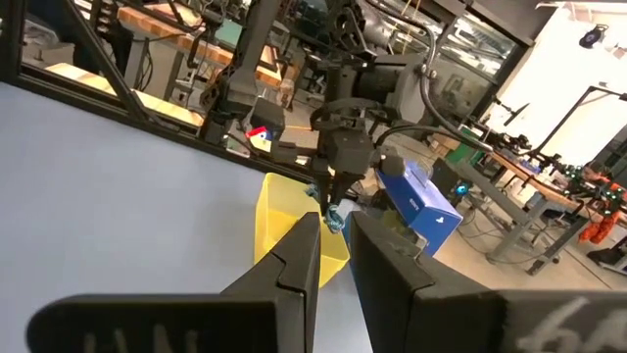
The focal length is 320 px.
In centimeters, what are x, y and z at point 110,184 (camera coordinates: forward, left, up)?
(44.6, 28.4, -1.6)

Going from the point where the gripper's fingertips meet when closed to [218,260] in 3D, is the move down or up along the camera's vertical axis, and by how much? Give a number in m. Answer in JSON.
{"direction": "down", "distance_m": 0.096}

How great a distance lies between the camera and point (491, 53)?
4.35m

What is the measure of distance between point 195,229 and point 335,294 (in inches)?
8.66

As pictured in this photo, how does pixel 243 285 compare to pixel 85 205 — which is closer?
pixel 243 285

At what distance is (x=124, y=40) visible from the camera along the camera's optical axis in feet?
4.93

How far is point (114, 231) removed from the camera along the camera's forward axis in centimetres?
38.3

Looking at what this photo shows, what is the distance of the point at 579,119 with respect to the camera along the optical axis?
319.6cm

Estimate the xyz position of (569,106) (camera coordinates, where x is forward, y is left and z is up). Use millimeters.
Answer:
(3333, -2747, 710)

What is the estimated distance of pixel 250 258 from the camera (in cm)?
44.7

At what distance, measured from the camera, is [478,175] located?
3.20 m

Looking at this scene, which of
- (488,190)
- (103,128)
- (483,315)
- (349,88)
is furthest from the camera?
(488,190)

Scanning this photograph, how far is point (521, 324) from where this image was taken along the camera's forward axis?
35 millimetres

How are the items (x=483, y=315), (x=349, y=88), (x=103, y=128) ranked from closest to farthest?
(x=483, y=315) → (x=349, y=88) → (x=103, y=128)

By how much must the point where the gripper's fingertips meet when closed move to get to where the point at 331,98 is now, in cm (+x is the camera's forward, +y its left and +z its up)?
(29.6, -1.6, 11.4)

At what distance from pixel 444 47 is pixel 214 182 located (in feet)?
15.36

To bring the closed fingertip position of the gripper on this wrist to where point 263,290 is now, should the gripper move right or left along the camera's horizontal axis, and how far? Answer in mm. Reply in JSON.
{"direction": "left", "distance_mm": 19}

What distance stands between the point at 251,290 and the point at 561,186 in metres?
3.62

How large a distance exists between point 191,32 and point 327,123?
136.3cm

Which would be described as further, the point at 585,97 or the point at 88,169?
the point at 585,97

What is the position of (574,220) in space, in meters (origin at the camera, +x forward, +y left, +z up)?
(2.814, -2.363, -0.419)

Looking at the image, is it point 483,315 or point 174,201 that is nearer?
point 483,315

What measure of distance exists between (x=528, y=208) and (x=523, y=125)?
121.6cm

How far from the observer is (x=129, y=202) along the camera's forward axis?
0.43 m

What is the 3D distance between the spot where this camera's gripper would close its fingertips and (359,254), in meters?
0.02

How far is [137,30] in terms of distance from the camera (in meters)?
1.43

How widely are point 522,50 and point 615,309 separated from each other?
533.9cm
